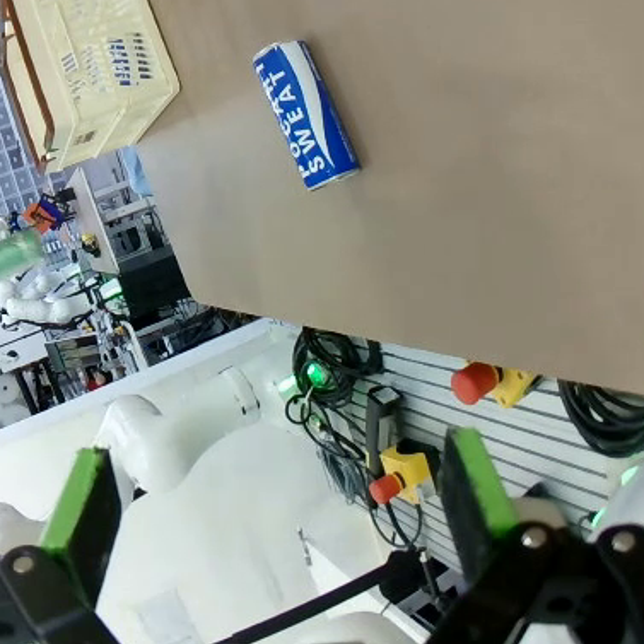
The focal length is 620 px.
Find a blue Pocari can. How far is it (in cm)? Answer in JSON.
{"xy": [298, 94], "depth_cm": 51.0}
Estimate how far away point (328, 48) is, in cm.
50.2
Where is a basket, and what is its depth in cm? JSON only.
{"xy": [93, 81], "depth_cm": 79.8}
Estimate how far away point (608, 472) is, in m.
0.499
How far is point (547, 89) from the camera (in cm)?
32.0
